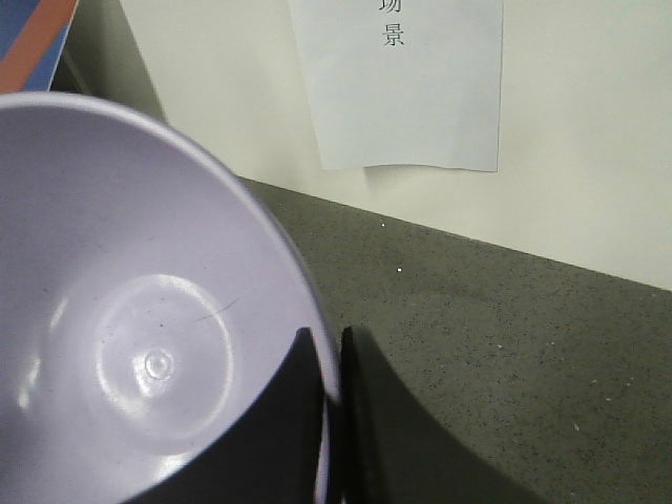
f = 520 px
Depth-wise, the spot at pixel 187,18 or the spot at pixel 579,373: which comes first? Return JSON. Answer: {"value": "spot at pixel 579,373"}
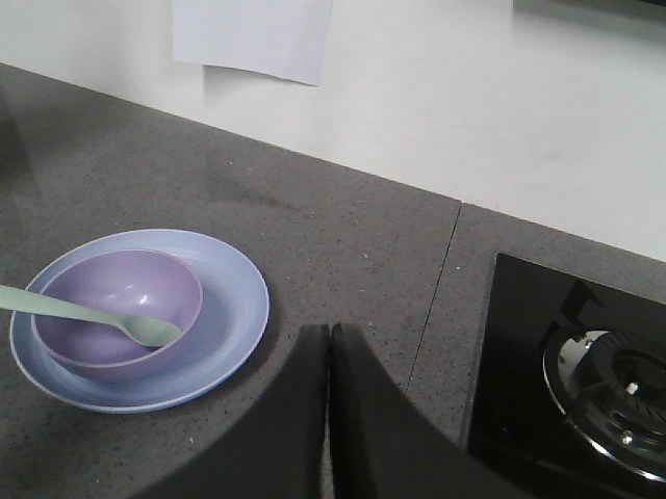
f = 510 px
Depth-wise, the spot at pixel 460,229 or the spot at pixel 46,363: which comes first? Return JSON. Answer: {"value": "spot at pixel 46,363"}
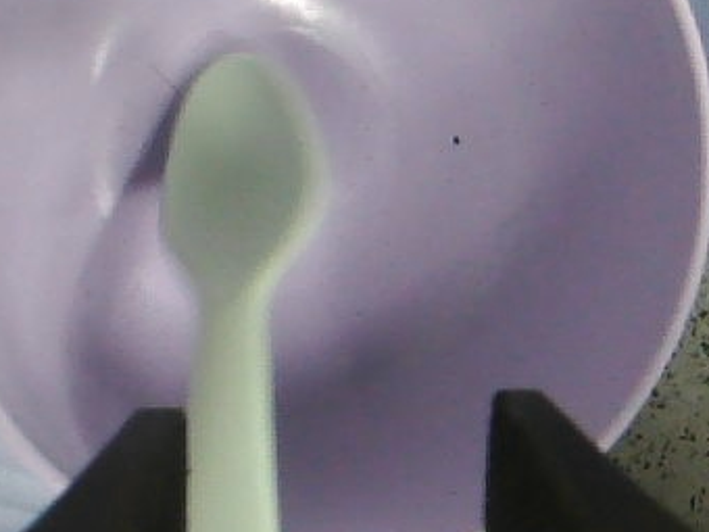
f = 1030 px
Depth-wise, the spot at pixel 614,422 or the spot at pixel 691,324: which comes first? Return JSON. Answer: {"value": "spot at pixel 614,422"}
